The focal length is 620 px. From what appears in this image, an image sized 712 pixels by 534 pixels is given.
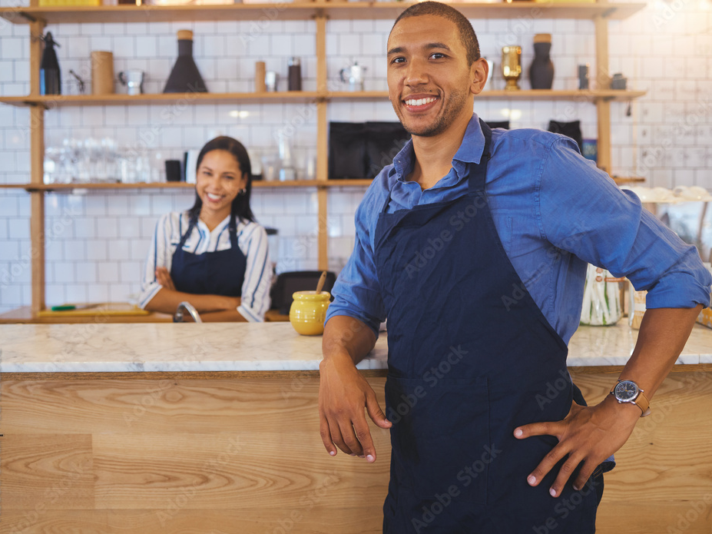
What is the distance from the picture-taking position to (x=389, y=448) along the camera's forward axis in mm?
1572

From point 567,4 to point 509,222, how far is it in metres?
3.24

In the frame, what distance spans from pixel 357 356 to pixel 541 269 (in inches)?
18.3

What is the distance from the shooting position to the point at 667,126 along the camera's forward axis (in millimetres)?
4234

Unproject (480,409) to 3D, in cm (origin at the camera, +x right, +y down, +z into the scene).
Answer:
(24, 27, 117)

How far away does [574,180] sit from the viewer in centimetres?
112

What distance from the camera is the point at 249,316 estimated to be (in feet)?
9.13

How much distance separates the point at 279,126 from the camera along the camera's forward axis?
4185 mm

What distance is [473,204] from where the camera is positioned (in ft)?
3.85

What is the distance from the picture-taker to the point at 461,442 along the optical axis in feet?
3.90

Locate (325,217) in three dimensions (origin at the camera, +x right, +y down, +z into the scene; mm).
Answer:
(-202, -329, 4084)

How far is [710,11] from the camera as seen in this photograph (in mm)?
4200

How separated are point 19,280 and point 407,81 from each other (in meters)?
3.93

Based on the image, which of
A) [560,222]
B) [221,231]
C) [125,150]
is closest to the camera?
[560,222]

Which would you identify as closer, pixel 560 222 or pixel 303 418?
pixel 560 222

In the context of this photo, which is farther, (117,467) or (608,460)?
(117,467)

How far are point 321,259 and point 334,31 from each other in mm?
1538

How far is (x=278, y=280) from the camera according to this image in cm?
363

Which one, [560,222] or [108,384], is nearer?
[560,222]

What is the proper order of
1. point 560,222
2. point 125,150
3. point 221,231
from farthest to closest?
point 125,150 > point 221,231 > point 560,222

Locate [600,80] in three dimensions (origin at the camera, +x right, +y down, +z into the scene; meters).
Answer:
(1.64, -1.25, 4.13)

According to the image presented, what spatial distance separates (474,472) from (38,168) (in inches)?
146

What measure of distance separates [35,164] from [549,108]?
3.38 meters
